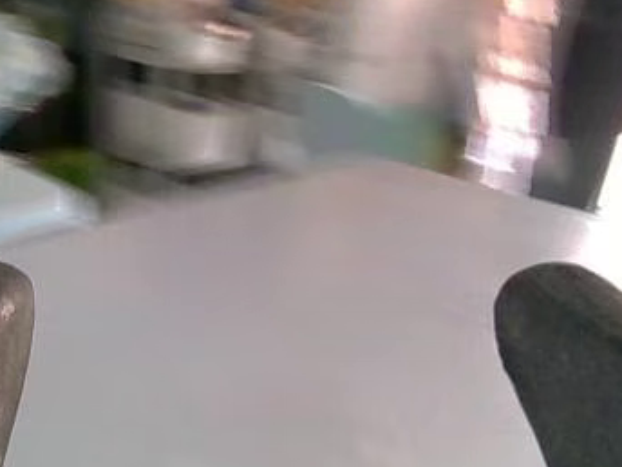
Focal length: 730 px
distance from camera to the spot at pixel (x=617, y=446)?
8.1 cm
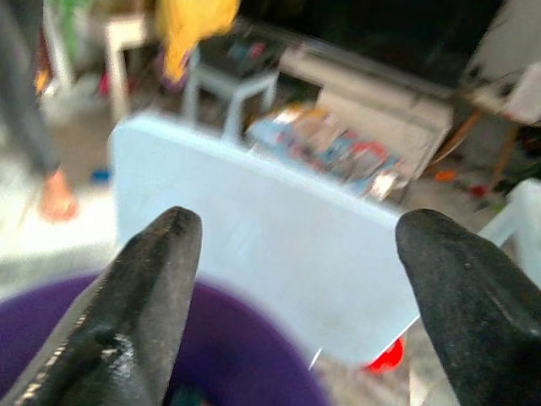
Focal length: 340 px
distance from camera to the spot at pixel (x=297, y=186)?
31.9 cm
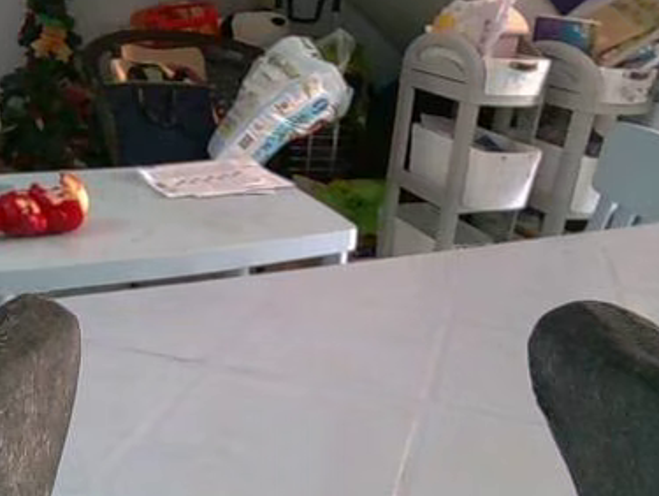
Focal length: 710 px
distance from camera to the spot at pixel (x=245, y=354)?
38.1 cm
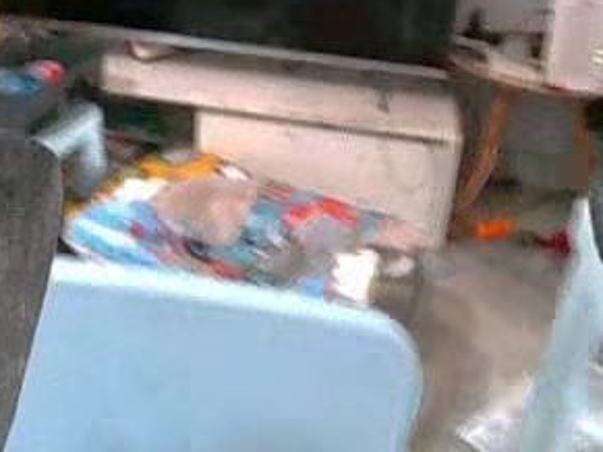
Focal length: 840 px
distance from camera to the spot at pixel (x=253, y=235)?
156.3 cm
